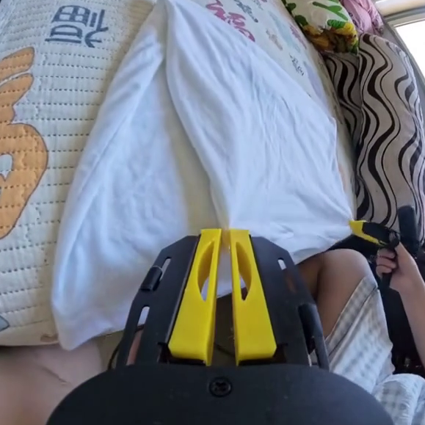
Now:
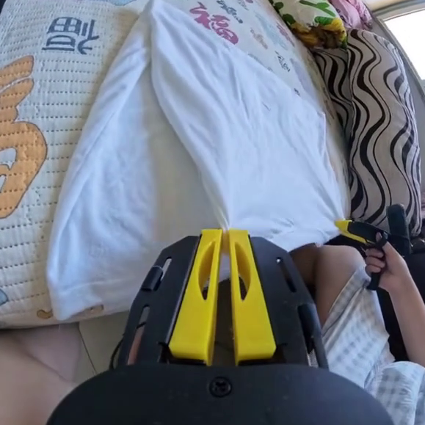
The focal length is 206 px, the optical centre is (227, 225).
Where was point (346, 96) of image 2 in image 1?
[356, 102]
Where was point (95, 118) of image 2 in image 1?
[103, 122]
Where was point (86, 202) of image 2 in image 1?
[94, 221]
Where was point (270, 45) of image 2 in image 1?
[284, 47]
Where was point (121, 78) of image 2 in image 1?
[133, 76]
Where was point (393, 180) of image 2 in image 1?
[399, 191]
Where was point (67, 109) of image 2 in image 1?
[71, 110]
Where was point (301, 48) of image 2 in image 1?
[312, 51]
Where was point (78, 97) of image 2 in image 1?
[84, 96]
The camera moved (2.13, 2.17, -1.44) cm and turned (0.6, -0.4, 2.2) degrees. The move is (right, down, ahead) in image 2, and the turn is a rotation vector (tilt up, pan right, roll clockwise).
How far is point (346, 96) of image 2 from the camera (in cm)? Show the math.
Match in image 1: (356, 102)
Lens distortion: too large to triangulate
Depth ~ 85.6 cm
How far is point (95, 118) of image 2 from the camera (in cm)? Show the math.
Match in image 1: (103, 122)
Lens distortion: too large to triangulate
Depth ~ 15.9 cm
